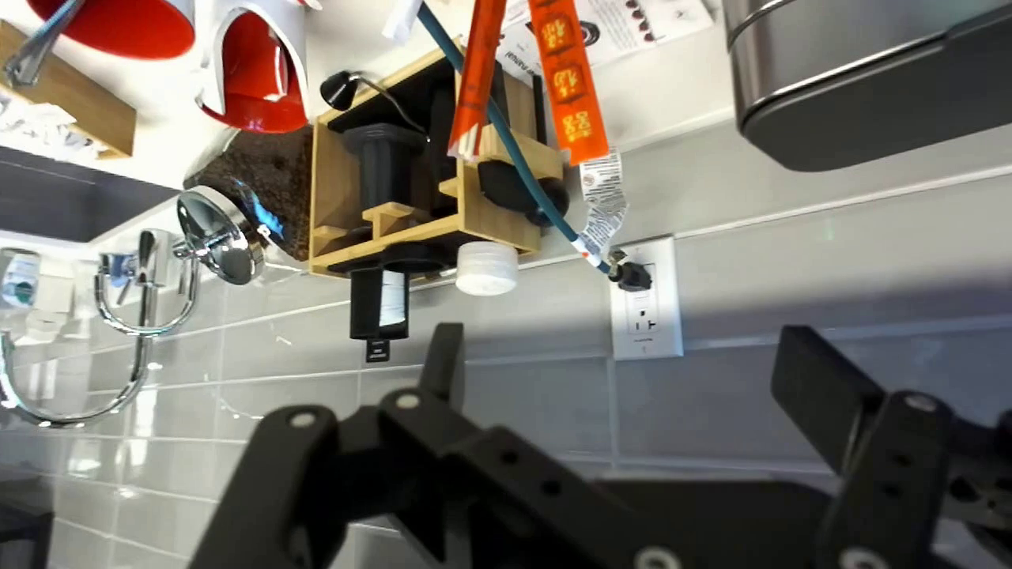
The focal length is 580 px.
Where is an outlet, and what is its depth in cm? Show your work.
Position in the image: (644, 310)
Opposite edges: (611, 300), (676, 296)
Size in the image = √((676 − 611)² + (300 − 296)²) = 65 px
Physical size ≈ 6.4 cm
Distance from the camera = focal length × physical size / size in the image = 580 × 6.4 / 65 = 57.1 cm
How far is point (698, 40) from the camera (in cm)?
55.2
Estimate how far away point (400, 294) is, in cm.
67.6
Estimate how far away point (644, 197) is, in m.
0.573
